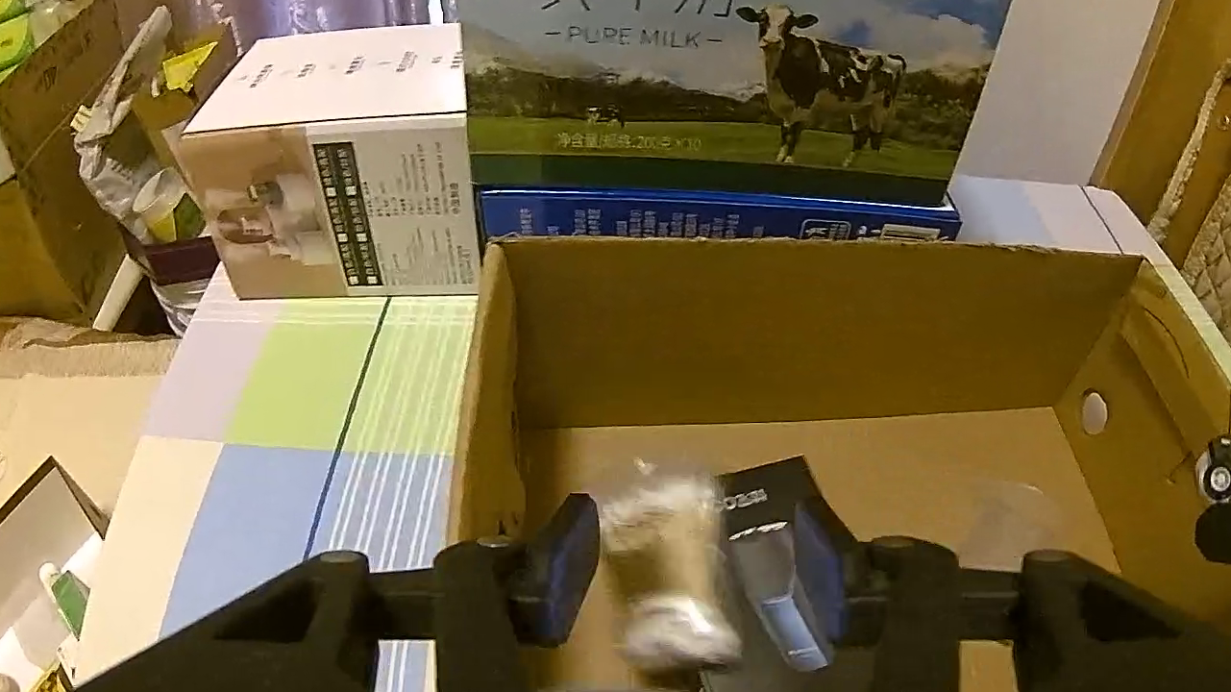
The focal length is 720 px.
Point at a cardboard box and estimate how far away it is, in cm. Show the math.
Location: (508, 210)
Endpoints: (479, 213), (958, 215)
Span in pixels = √((958 − 479)² + (215 − 213)²) = 479 px
True span ≈ 27.8 cm
Distance = focal length × true span / span in pixels = 720 × 27.8 / 479 = 41.8 cm
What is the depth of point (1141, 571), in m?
0.33
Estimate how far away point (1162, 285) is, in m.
0.32
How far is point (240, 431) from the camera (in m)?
0.35
